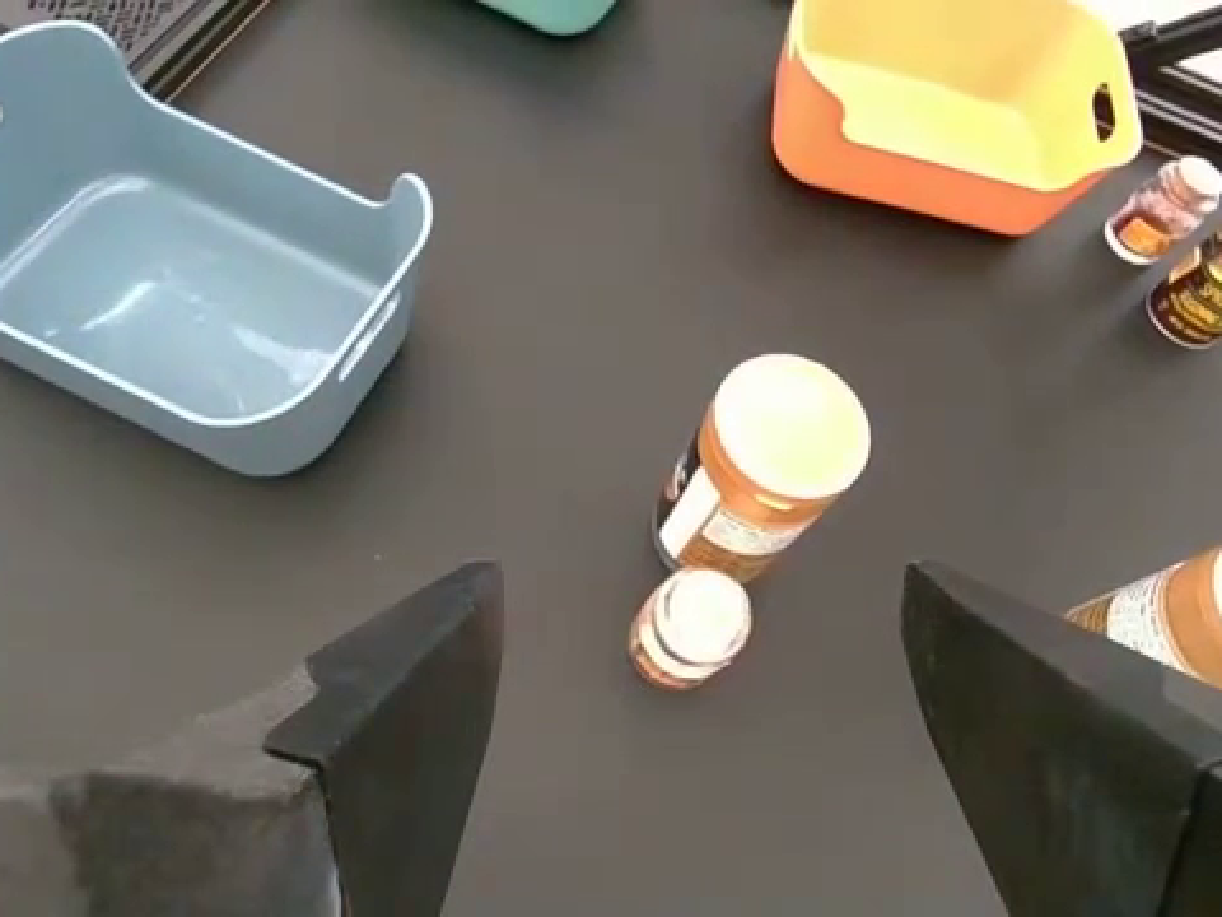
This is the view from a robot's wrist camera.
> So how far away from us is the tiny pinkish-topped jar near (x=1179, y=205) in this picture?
49.5 cm.
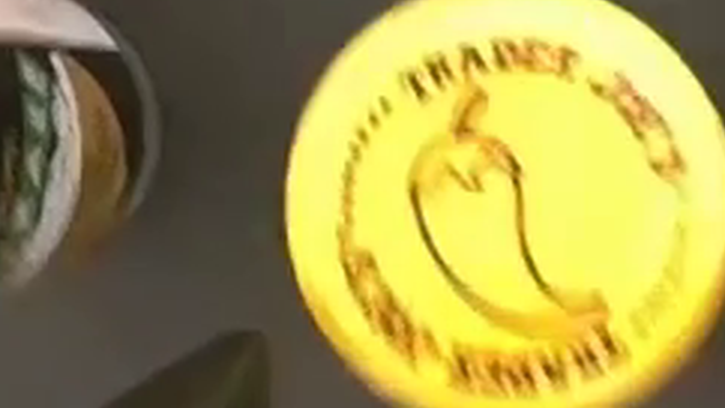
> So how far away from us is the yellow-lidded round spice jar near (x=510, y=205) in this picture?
10.3 cm.
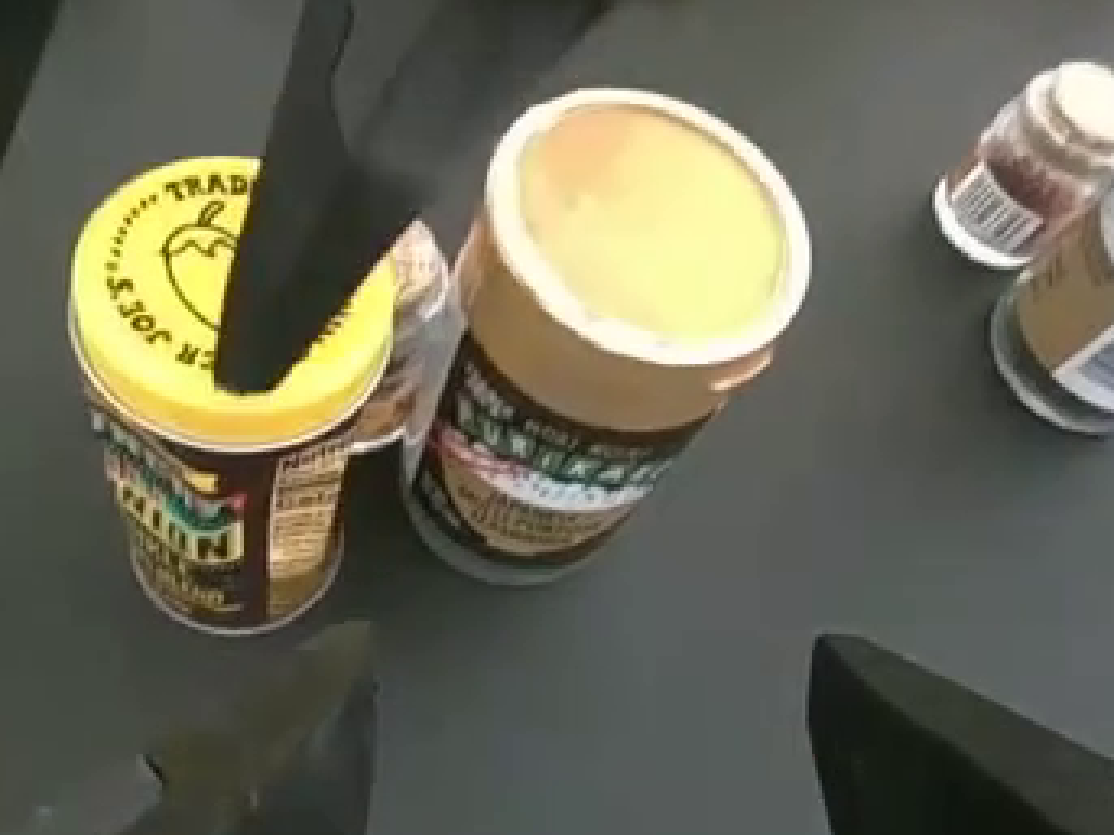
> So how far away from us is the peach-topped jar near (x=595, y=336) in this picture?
16.9 cm.
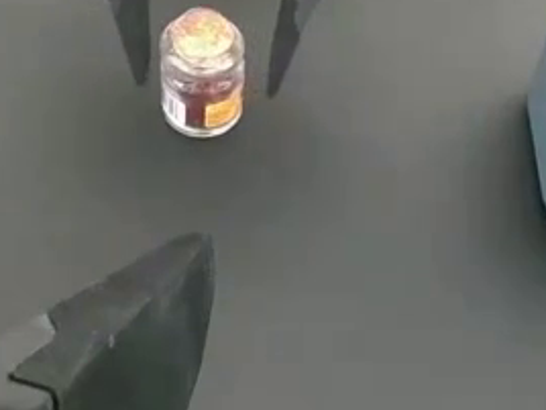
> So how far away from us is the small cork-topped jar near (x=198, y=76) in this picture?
30.3 cm.
